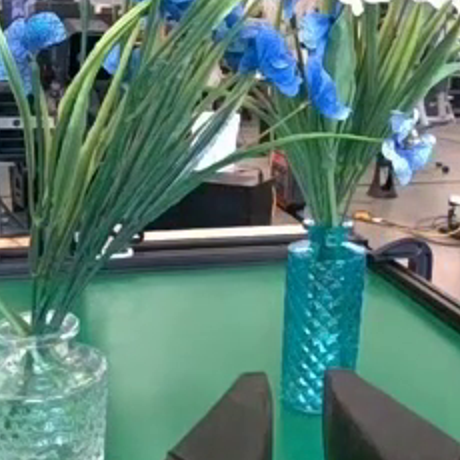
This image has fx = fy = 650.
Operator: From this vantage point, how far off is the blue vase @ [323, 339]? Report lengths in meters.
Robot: 0.433 meters
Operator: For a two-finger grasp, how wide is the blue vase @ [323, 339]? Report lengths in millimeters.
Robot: 51 millimeters
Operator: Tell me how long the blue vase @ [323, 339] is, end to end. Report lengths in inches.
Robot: 5.2 inches
